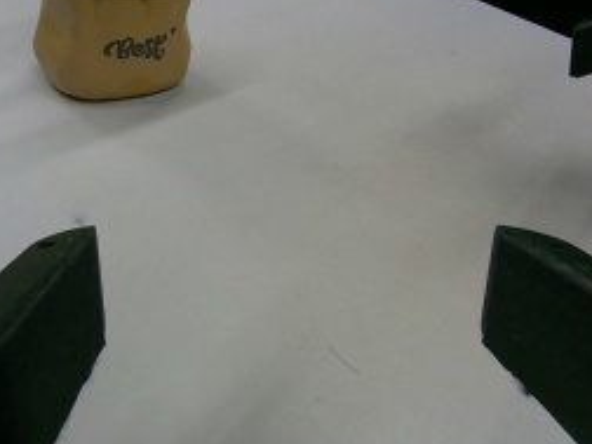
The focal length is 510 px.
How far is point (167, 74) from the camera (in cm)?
28.2
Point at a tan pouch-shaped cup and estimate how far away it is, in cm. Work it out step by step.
Pixel: (113, 41)
Edges: (41, 18), (186, 18)
Span in the image = 186 − 41 = 145 px
Physical span ≈ 7.3 cm
Distance from the camera = focal length × physical span ÷ span in the image = 510 × 7.3 ÷ 145 = 25.7 cm
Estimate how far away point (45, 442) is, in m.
0.074
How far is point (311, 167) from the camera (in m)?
0.267
